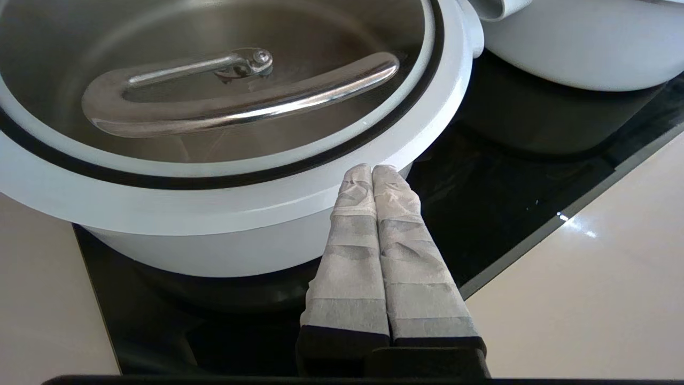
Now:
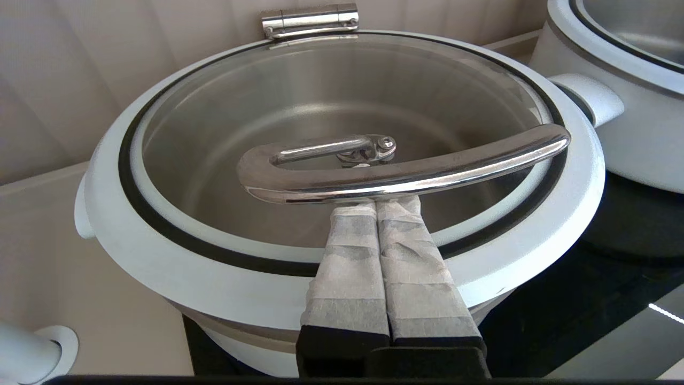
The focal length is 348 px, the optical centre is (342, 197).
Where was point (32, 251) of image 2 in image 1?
out of view
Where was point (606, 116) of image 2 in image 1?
[516, 4]
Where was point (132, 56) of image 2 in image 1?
out of view
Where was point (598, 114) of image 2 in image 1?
[507, 2]
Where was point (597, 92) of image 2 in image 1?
out of view
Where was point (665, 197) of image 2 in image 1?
[564, 93]
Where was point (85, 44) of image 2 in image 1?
out of view
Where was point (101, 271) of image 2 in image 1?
out of view
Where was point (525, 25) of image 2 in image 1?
out of view
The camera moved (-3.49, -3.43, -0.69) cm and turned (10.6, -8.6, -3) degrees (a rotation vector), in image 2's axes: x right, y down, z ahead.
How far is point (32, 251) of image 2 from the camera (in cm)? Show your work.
Same point in image 1: out of view, so can't triangulate
Depth by eye ≈ 36.0 cm
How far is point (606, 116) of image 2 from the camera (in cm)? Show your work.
Same point in image 1: (516, 4)
Lens distortion: small
With the camera's turn undone = (516, 4) rotated by (-10.6, 8.6, 3) degrees = (578, 79)
Disparity in y = 79 − 116 = -37 px
Pixels from centre = 79 − 197 = -118 px
Depth = (focal length × move down − pixels from centre × move ahead) ÷ disparity = (348 × (-3.43) − (-118) × (-0.69)) ÷ (-37) = (-1193.64 − 81.42) ÷ (-37) = -1275.06 ÷ (-37) = 34.5 cm
